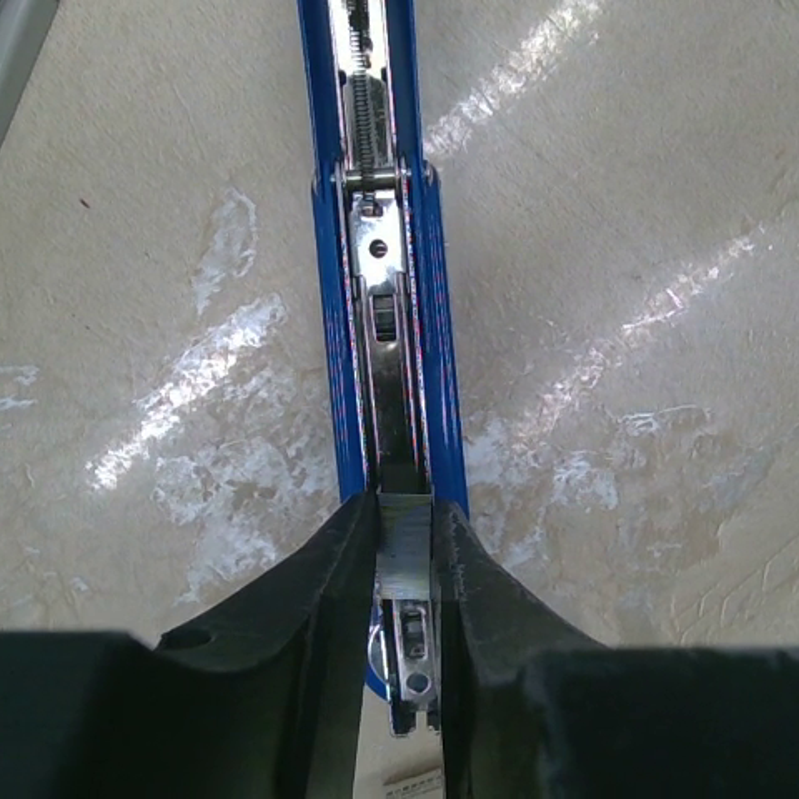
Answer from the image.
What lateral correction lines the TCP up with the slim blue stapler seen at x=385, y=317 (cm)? Left: 0.4 centimeters.
